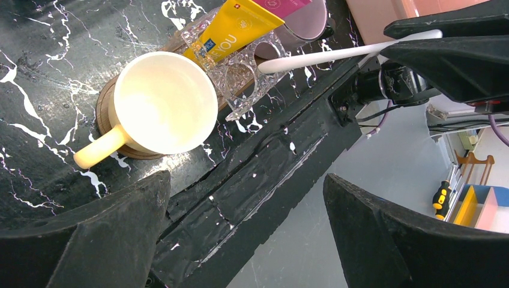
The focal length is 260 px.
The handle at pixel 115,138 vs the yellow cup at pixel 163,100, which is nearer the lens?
The handle, by the look of it.
